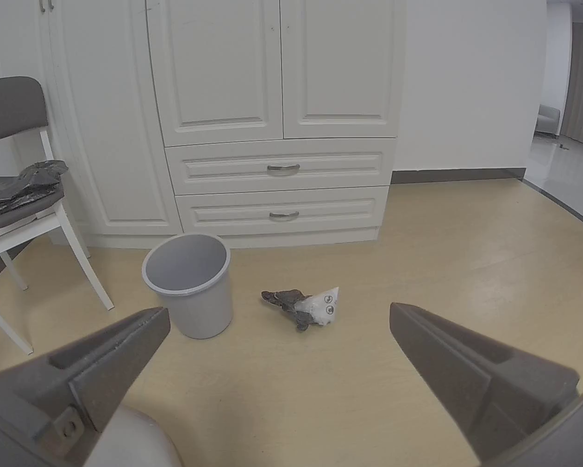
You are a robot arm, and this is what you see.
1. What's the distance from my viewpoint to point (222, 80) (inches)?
23.3 inches
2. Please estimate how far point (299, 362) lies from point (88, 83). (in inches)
42.0 inches
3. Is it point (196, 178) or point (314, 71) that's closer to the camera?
point (314, 71)
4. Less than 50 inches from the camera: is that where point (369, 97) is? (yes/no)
yes
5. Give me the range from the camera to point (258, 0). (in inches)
18.2 inches
